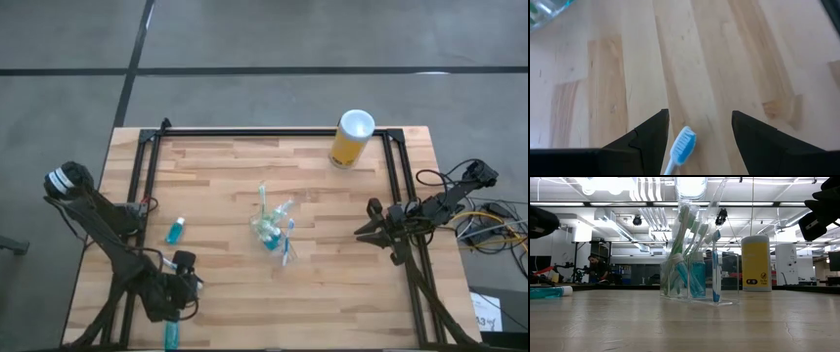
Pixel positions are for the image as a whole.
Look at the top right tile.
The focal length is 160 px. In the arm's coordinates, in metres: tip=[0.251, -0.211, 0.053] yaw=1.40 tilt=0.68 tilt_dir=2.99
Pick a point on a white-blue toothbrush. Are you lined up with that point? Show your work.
White-blue toothbrush: at (681, 146)
Going straight down, the gripper lands at: (697, 124)
Error right in the picture ≈ -0.015 m
Error up in the picture ≈ -0.020 m
Picture right, in the arm's axes = (cos(yaw), sin(yaw)) = (cos(1.40), sin(1.40)) = (0.170, 0.985)
Picture up, in the arm's axes = (-sin(yaw), cos(yaw)) = (-0.985, 0.170)
Move = error right × picture right + error up × picture up = -0.015 × (0.170, 0.985) + (-0.020) × (-0.985, 0.170) = (0.017, -0.018) m
New position = tip + move = (0.251, -0.211) + (0.017, -0.018) = (0.268, -0.229) m
Length of the move = √(0.017² + (-0.018)²) = 0.025 m
Lined up (within 0.02 m)? 0.025 ≥ 0.02, so no
